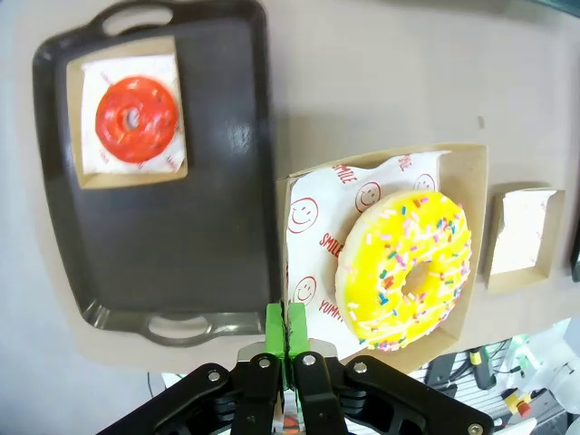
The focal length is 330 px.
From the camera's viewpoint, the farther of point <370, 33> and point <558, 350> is point <558, 350>.
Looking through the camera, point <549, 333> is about 638 mm away.
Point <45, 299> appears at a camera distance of 404 mm.
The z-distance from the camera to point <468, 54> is 314 mm.
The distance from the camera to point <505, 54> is 312 mm.
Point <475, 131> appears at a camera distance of 345 mm.
